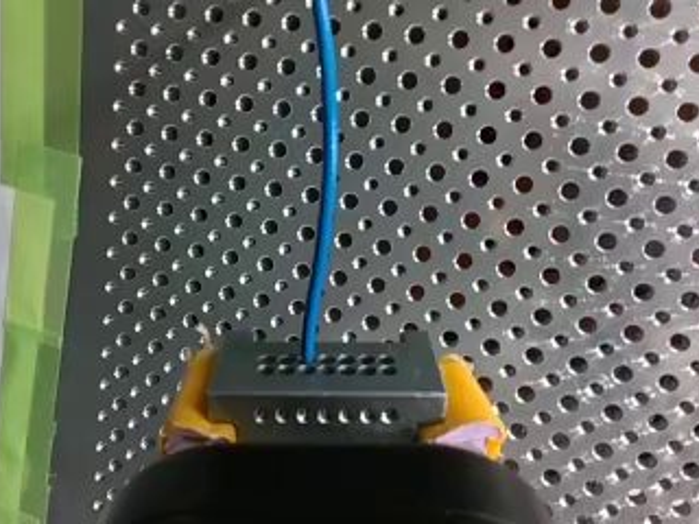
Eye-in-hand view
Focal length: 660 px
### Guess how far the surface at [470, 221] is from the lens. Tell me briefly.
The surface at [470, 221] is at a depth of 12.7 in.

### Give me the depth of the connector located at [328, 365]. Use a full sentence.
Relative to the camera, the connector located at [328, 365] sits at a depth of 5.0 in.

### i need the depth for the surface at [228, 64]
Use a full sentence.
The range from the camera to the surface at [228, 64] is 13.0 in.

### Tell me which of the surface at [97, 204] and the surface at [433, 38] is more distant from the lens. Use a full sentence.
Of the surface at [97, 204] and the surface at [433, 38], the one sitting further away is the surface at [97, 204].

### Out of the surface at [193, 206] and the surface at [647, 68], which is closer in? Use a full sentence.
Of the surface at [647, 68] and the surface at [193, 206], the one nearer the lens is the surface at [647, 68].

### At what distance from the camera does the surface at [298, 51] appear? Use a full sentence.
The range from the camera to the surface at [298, 51] is 12.6 in.

